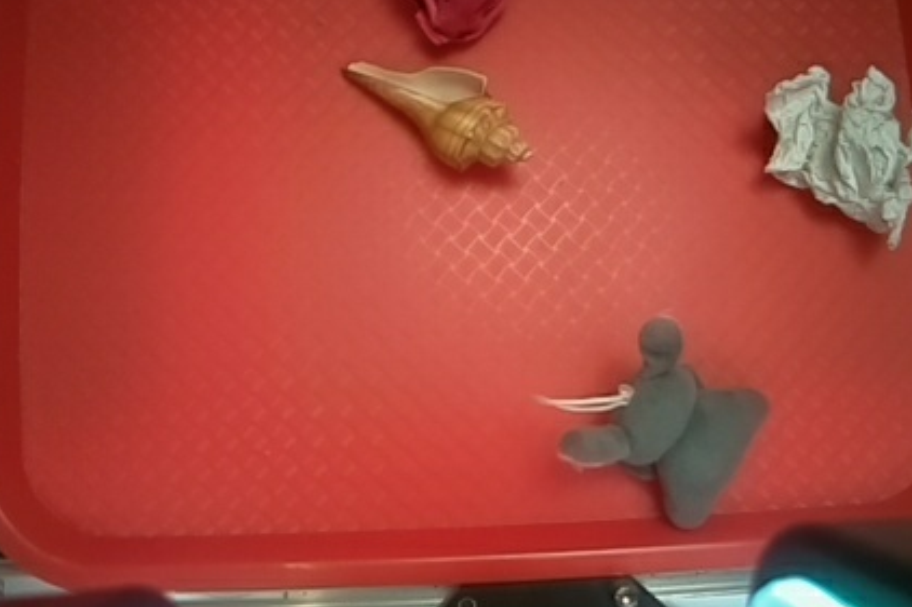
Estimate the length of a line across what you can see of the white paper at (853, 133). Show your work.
Physical size: about 5.5 cm
Endpoints: (815, 200), (887, 77)
Size in the image = sqrt((887 - 815)^2 + (200 - 77)^2) = 143 px
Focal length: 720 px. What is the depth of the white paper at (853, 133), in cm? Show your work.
Distance from the camera = focal length * physical size / size in the image = 720 * 5.5 / 143 = 27.7 cm
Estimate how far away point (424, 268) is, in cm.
29.2
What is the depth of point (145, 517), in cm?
28.4
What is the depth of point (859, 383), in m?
0.289
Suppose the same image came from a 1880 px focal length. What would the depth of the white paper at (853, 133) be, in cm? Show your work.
Distance from the camera = focal length * physical size / size in the image = 1880 * 5.5 / 143 = 72.3 cm
